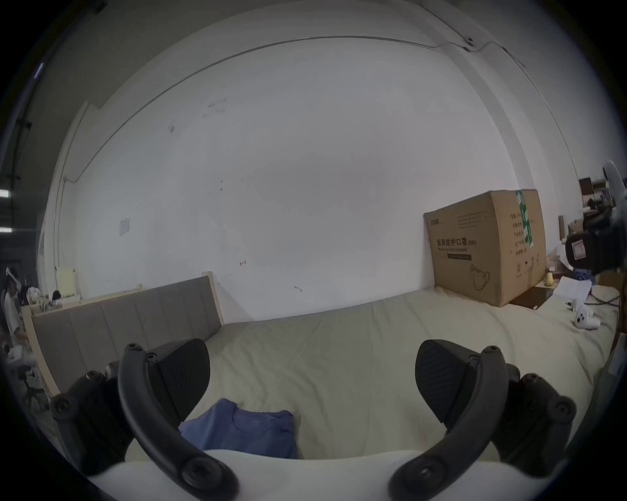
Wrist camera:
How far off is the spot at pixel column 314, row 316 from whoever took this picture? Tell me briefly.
That's 41.4 in.
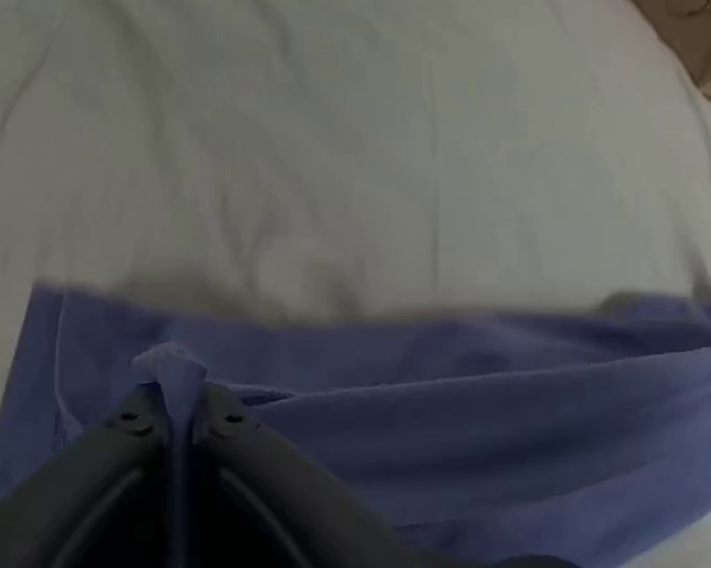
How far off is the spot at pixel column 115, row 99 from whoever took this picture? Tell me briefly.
That's 9.3 in.
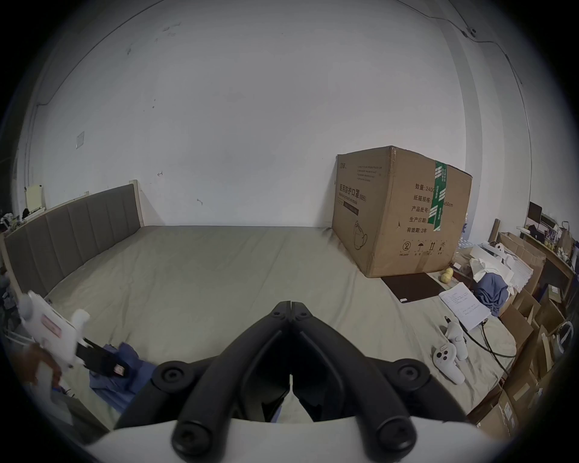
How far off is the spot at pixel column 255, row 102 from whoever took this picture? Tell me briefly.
That's 34.4 in.
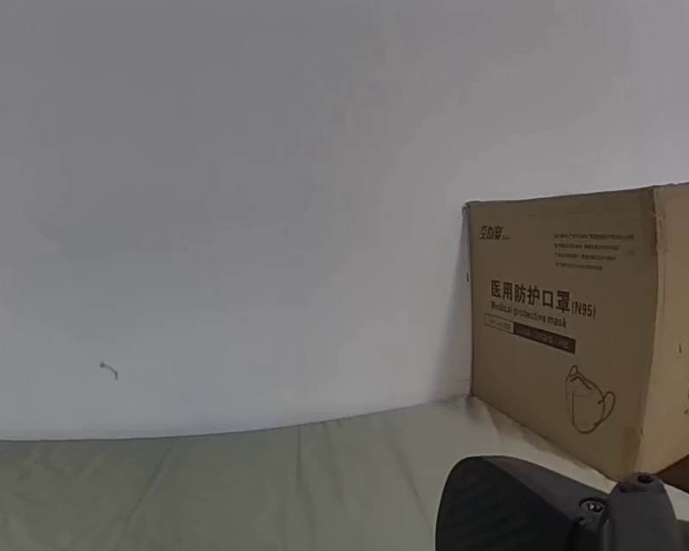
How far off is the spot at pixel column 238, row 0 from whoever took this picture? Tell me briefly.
That's 42.2 in.
